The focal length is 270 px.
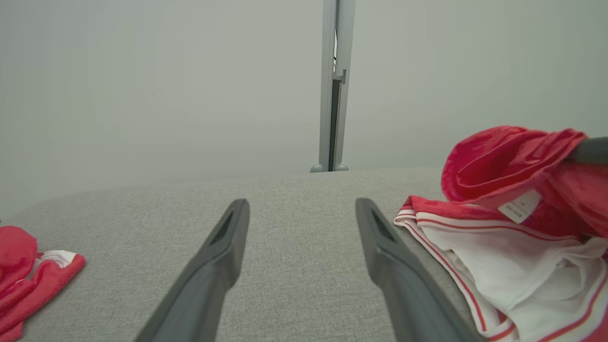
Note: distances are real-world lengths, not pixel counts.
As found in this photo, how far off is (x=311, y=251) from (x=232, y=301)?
0.292 ft

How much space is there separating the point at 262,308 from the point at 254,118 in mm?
576

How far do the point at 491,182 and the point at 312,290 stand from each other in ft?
0.565

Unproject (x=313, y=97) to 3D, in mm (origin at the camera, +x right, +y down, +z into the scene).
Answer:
(27, -195, 718)

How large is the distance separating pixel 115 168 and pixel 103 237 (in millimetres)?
518

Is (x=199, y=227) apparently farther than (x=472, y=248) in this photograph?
Yes

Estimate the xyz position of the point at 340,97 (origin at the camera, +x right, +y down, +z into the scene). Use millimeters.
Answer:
(101, -198, 725)

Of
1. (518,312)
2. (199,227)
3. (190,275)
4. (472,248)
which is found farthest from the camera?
(199,227)

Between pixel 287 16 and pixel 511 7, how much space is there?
0.567 m

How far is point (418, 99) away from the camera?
74.1 cm

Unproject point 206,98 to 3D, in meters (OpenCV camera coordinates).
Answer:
(-0.243, -0.181, 0.684)

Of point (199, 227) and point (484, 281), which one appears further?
point (199, 227)

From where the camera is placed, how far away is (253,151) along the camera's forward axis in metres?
0.757

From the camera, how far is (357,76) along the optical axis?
0.702m

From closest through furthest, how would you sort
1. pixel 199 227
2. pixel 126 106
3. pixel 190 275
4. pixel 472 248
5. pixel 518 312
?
pixel 190 275 < pixel 518 312 < pixel 472 248 < pixel 199 227 < pixel 126 106

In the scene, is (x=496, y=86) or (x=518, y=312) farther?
(x=496, y=86)

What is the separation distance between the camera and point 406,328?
0.199 ft

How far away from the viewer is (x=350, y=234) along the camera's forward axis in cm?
29.2

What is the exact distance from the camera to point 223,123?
0.714 metres

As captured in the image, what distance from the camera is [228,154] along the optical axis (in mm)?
752

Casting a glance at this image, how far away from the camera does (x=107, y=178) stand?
734mm

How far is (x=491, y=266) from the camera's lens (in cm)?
21.7

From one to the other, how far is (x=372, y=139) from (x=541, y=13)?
1.769 ft
